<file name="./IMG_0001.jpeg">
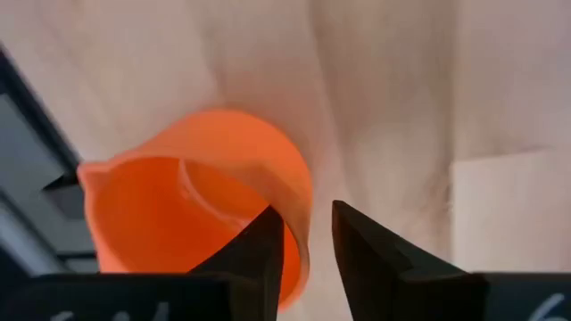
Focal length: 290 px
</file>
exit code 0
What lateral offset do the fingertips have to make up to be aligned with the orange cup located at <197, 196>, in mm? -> left: 56
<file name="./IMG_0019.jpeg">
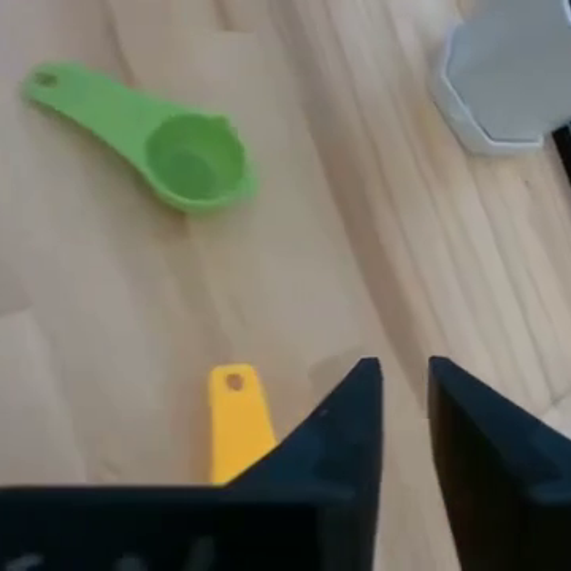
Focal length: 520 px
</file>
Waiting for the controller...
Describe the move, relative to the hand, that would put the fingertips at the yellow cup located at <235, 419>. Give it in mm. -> left: 80; down: 113; forward: 147
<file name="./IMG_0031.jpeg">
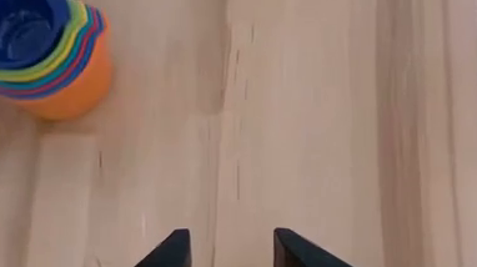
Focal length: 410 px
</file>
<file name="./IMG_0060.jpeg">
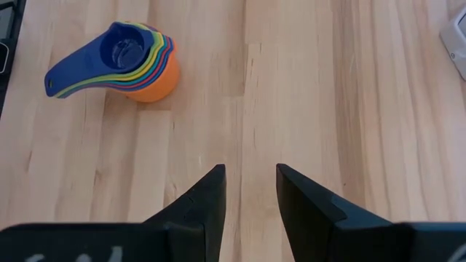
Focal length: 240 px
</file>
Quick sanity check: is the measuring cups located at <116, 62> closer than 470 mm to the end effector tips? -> Yes
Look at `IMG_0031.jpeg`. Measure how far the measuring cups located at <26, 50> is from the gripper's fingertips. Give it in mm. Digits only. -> 205
